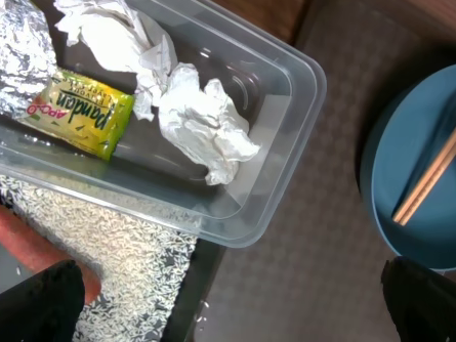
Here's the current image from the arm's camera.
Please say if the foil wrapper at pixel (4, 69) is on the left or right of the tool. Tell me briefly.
Left, I think.
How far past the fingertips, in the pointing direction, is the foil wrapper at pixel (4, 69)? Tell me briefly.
Estimated 6.8 inches.
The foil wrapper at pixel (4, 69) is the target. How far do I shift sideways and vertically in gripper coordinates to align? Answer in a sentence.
The gripper should go 6.5 inches left and 1.0 inches up.
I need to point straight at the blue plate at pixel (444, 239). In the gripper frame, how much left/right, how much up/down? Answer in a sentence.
The alignment correction needed for the blue plate at pixel (444, 239) in the tool frame is 9.1 inches right and 6.5 inches down.
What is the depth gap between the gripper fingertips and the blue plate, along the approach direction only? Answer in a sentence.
It's 8.4 inches.
